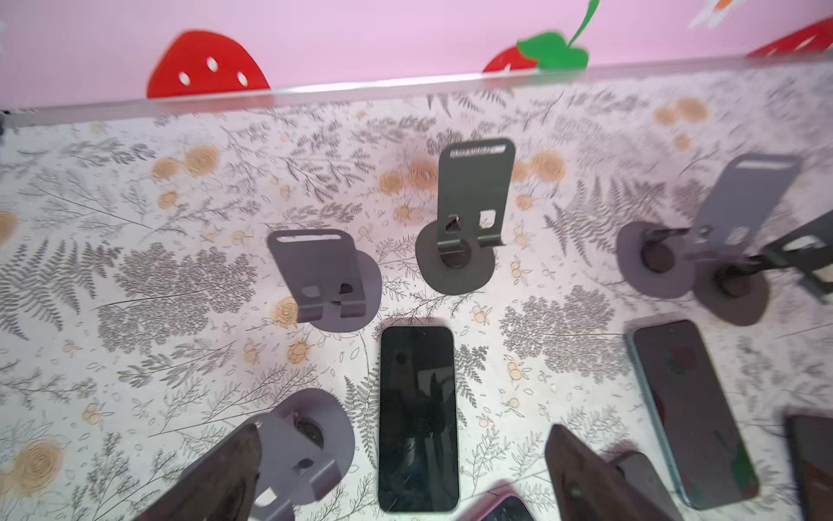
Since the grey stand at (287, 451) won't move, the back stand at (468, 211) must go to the left in the image to meet it.
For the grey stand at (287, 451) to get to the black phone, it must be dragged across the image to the right.
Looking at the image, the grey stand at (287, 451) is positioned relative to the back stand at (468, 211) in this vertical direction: down.
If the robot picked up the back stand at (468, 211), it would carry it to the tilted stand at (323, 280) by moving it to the left in the frame.
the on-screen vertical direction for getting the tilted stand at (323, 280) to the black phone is down
